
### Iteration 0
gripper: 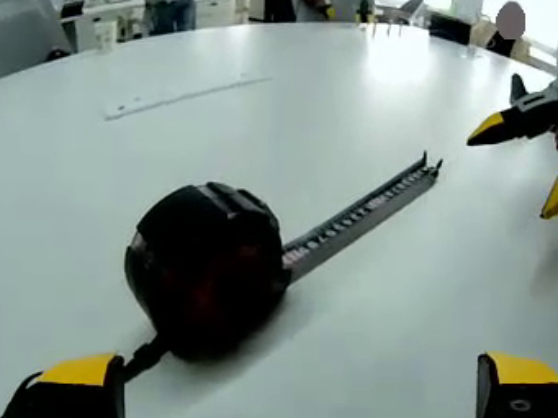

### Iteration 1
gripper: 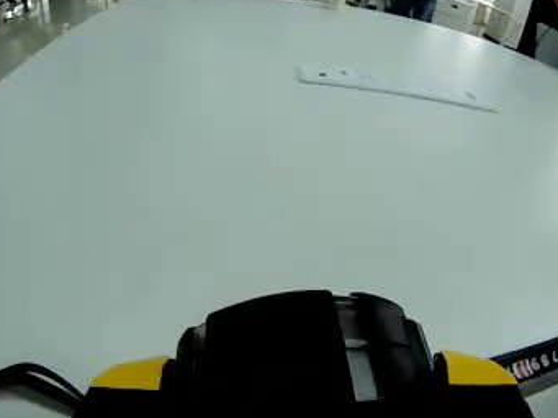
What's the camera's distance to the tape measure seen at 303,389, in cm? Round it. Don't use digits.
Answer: Seven centimetres
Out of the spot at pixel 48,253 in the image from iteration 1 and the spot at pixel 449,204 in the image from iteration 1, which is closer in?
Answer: The spot at pixel 48,253 in the image from iteration 1
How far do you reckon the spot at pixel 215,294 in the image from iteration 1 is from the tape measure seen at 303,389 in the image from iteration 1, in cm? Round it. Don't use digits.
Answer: Twelve centimetres
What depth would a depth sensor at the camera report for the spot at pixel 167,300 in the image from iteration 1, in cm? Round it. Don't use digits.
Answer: Eighteen centimetres
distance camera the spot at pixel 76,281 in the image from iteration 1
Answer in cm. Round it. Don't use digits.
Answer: Eighteen centimetres
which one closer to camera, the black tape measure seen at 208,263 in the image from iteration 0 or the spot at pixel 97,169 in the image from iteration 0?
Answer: The black tape measure seen at 208,263 in the image from iteration 0
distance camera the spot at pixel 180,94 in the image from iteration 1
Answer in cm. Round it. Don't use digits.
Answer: Thirty-six centimetres
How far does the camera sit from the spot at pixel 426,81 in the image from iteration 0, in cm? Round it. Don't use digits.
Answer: Seventy-two centimetres
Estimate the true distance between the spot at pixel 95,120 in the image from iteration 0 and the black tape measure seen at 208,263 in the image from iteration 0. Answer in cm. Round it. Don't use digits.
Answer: Forty-one centimetres
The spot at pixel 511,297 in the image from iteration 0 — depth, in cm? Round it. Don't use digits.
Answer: Twenty-three centimetres
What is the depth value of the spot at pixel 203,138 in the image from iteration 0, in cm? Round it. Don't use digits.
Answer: Forty-one centimetres
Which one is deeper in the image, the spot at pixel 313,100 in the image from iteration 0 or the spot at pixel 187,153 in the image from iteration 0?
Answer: The spot at pixel 313,100 in the image from iteration 0
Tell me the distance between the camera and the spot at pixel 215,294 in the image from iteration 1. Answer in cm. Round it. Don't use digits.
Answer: Nineteen centimetres
